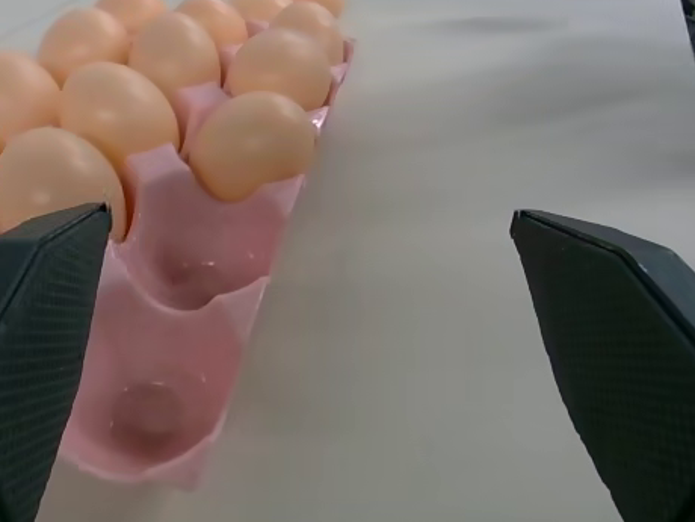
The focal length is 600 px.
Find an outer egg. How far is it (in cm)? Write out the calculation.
Position in the image: (257, 139)
Endpoints: (192, 168), (308, 118)
Span in pixels = √((308 - 192)² + (168 - 118)²) = 126 px
Actual span ≈ 3.9 cm
Depth = focal length · actual span / span in pixels = 600 · 3.9 / 126 = 18.6 cm
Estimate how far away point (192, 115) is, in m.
0.20
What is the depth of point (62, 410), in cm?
8.0
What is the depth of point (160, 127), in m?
0.19
